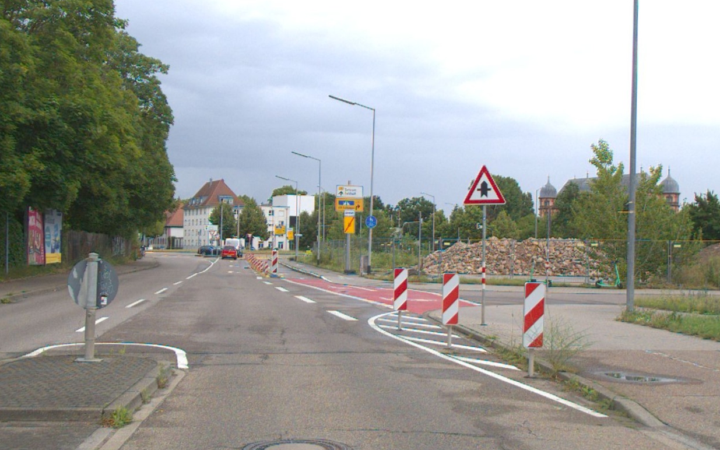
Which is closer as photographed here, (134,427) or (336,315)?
(134,427)

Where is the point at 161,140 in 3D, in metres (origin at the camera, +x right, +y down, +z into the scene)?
(-13.08, -5.28, 61.86)

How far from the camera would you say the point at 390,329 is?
17623 millimetres

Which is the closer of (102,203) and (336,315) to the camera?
(336,315)

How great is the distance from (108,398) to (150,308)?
1344cm

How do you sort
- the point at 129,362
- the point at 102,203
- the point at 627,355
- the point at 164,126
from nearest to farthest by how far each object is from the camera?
1. the point at 129,362
2. the point at 627,355
3. the point at 102,203
4. the point at 164,126

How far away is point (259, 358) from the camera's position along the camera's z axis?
12.9 metres

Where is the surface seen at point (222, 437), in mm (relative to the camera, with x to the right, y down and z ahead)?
(-1082, 1604, 7404)

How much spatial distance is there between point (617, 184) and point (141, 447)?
3880 cm

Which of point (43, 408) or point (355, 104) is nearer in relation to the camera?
point (43, 408)

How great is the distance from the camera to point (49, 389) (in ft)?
29.0

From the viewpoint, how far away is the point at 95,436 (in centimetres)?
748

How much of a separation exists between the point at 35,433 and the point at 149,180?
49.4 m

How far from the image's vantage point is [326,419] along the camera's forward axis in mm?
8303

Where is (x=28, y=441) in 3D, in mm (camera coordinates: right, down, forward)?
(-2555, 1592, 7187)

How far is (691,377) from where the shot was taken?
1082 centimetres

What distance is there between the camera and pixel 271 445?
716 cm

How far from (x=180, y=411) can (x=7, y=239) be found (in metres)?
28.2

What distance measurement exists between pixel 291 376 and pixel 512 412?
3361mm

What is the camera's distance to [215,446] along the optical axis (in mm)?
7044

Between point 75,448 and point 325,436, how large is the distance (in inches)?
75.5

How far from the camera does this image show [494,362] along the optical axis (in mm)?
12854

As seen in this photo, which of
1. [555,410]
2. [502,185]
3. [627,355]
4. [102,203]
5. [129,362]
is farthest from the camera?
[102,203]
